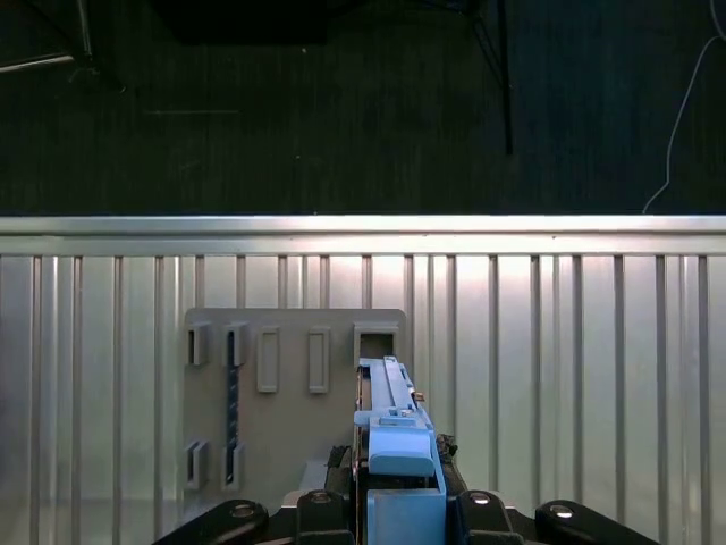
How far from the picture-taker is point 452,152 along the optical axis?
48.53 inches

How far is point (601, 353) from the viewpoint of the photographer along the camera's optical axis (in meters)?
0.422

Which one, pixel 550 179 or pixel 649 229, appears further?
pixel 550 179

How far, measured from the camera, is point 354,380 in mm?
413

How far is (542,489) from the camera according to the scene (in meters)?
0.421

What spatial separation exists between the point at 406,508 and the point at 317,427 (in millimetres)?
305

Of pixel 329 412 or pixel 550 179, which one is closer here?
pixel 329 412

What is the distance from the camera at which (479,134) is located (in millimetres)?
1233

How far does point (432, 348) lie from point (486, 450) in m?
0.109

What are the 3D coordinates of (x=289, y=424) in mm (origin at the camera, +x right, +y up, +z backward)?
(-66, -133, -411)

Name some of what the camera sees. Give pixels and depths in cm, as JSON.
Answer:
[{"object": "fixture plate", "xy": [295, 397], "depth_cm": 41.1}, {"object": "disk", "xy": [391, 426], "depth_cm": 14.5}]

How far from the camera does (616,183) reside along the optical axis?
1.239m

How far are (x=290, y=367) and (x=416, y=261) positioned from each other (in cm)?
15.2

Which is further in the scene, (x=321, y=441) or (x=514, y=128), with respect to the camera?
(x=514, y=128)

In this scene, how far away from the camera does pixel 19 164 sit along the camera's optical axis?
1.236 m

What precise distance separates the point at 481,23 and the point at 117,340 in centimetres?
118.6

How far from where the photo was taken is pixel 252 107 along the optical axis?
123.6 cm

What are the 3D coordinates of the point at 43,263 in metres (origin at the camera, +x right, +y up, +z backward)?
(-0.304, 0.014, -0.425)
